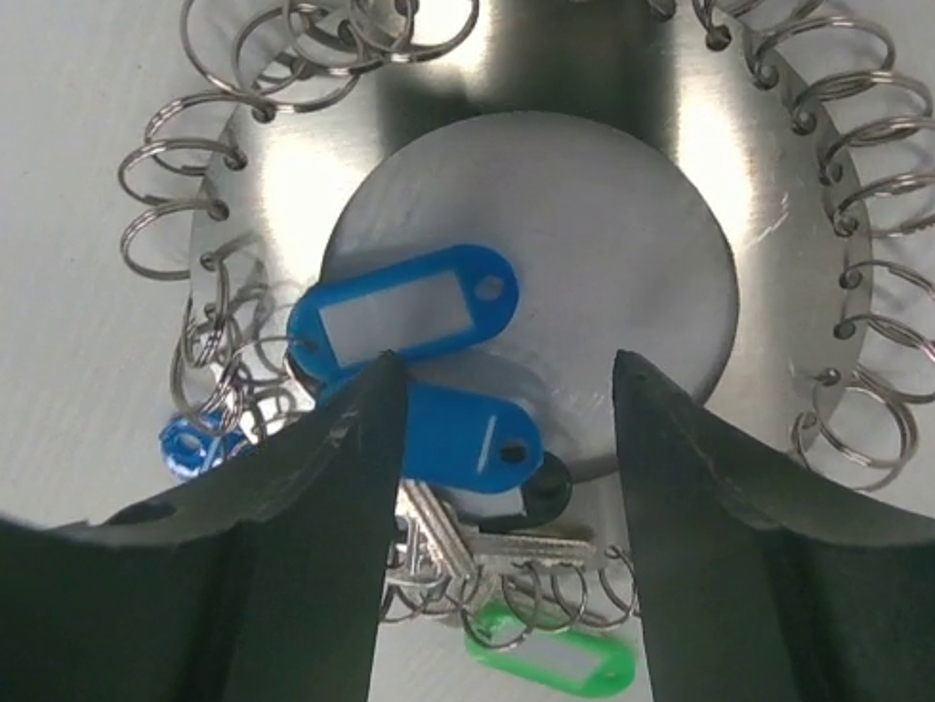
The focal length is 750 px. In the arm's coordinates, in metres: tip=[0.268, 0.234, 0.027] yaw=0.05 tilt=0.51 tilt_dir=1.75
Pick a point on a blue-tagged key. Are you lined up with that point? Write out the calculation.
Blue-tagged key: at (439, 302)
Spot straight below the gripper: (513, 344)
Gap right in the image ≈ -0.014 m
Gap up in the image ≈ 0.012 m
Image right, in the arm's axes = (cos(yaw), sin(yaw)) = (cos(0.05), sin(0.05)) = (0.999, 0.050)
Image up, in the arm's axes = (-sin(yaw), cos(yaw)) = (-0.050, 0.999)
Move = gap right · image right + gap up · image up = -0.014 · (0.999, 0.050) + 0.012 · (-0.050, 0.999) = (-0.015, 0.011) m
New position = tip + move = (0.268, 0.234) + (-0.015, 0.011) = (0.253, 0.245) m
Distance to move = √((-0.015)² + 0.011²) = 0.019 m
Lined up (within 0.02 m)? 0.019 < 0.02, so yes
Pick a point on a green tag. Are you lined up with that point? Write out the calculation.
Green tag: at (582, 664)
Spot straight below the gripper: (513, 344)
Gap right in the image ≈ 0.017 m
Gap up in the image ≈ -0.097 m
Image right, in the arm's axes = (cos(yaw), sin(yaw)) = (cos(0.05), sin(0.05)) = (0.999, 0.050)
Image up, in the arm's axes = (-sin(yaw), cos(yaw)) = (-0.050, 0.999)
Move = gap right · image right + gap up · image up = 0.017 · (0.999, 0.050) + (-0.097) · (-0.050, 0.999) = (0.022, -0.096) m
New position = tip + move = (0.268, 0.234) + (0.022, -0.096) = (0.290, 0.138) m
Distance to move = √(0.022² + (-0.096)²) = 0.098 m
Lined up (within 0.02 m)? 0.098 ≥ 0.02, so no
